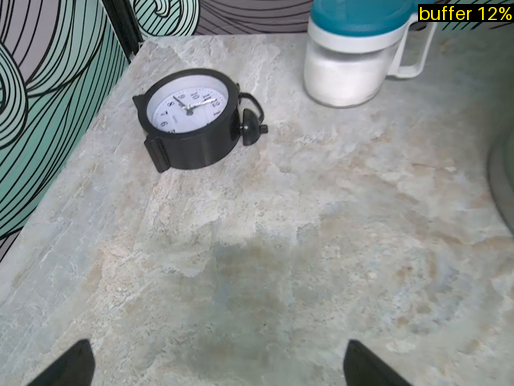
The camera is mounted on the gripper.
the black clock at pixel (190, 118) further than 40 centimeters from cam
No
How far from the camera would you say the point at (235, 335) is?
18.5 centimeters
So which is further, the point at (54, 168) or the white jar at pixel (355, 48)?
The point at (54, 168)
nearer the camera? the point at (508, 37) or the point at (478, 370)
The point at (478, 370)
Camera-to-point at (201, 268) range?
21.0 centimeters
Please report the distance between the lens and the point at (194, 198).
24.8 centimeters
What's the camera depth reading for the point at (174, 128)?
25.3 centimeters
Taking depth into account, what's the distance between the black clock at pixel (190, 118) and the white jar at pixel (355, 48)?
16.1 centimeters
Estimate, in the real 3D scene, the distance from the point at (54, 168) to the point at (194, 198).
22.6 centimeters
